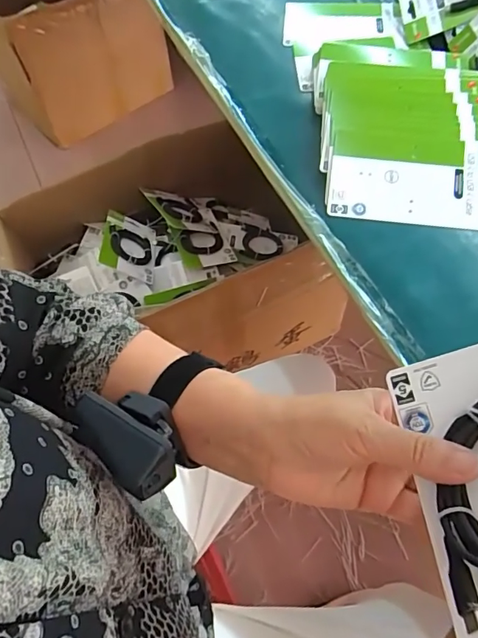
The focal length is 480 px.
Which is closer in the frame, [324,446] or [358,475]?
[324,446]

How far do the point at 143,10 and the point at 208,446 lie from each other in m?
1.446

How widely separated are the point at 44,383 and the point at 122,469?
0.095 metres

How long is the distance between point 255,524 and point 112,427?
33.89 inches

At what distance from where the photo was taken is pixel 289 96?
1.922 feet

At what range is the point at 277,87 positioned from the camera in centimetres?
60.2

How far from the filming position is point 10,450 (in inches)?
8.76

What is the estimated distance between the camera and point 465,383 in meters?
0.256

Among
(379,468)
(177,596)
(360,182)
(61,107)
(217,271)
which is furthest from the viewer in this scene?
(61,107)

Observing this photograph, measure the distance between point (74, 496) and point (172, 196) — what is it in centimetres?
83.9

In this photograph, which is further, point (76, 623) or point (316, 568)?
point (316, 568)

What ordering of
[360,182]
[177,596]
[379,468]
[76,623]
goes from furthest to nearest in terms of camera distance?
[360,182] → [177,596] → [379,468] → [76,623]

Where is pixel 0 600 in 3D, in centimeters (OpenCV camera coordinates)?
(-8.9, 10.6, 18.5)

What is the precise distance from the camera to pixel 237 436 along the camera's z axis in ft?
0.903

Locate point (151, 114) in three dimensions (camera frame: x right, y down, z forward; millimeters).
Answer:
(-315, -738, 1716)

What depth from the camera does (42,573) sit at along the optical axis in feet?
0.677

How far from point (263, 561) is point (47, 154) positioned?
155.9cm

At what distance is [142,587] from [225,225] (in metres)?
0.771

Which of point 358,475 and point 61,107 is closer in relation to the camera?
point 358,475

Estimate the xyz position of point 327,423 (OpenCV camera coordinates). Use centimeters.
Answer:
(4.7, 5.5, 25.0)

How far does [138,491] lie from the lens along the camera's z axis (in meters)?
0.261

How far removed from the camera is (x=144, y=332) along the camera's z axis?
341 mm

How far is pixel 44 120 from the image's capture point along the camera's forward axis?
162.9 centimetres
